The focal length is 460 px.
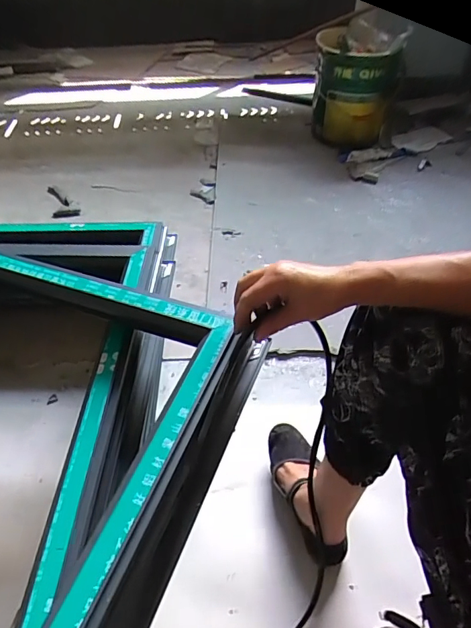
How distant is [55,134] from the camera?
6.358 feet

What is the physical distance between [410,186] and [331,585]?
1208 mm

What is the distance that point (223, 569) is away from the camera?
0.783 meters

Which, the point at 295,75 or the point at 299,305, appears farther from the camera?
the point at 295,75

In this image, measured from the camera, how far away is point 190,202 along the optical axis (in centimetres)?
151.4

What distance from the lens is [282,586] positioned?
2.569ft

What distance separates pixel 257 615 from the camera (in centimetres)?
74.4

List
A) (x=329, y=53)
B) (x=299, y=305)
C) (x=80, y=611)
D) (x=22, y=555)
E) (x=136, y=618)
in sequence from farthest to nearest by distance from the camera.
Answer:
(x=329, y=53), (x=22, y=555), (x=299, y=305), (x=136, y=618), (x=80, y=611)

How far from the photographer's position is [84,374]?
3.576 ft

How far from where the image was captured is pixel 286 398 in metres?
1.019

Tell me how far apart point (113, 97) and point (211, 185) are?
3.060 feet

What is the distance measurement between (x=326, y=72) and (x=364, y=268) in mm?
1185

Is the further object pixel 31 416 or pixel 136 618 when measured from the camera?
pixel 31 416

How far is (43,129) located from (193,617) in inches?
77.24

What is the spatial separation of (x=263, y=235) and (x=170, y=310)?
0.865m

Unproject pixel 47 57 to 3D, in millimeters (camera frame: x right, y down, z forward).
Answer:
(-976, -1331, 2361)

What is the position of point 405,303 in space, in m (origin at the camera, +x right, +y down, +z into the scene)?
(0.183, -0.011, 0.489)

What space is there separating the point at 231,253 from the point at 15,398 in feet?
2.227

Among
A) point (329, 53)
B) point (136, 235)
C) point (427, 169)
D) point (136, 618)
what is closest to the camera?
point (136, 618)

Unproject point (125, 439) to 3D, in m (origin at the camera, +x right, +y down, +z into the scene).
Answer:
(-0.152, 0.173, 0.630)

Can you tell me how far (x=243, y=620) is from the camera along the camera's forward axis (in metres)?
0.733

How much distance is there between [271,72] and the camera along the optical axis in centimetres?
207.3

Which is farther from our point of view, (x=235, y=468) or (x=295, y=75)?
(x=295, y=75)
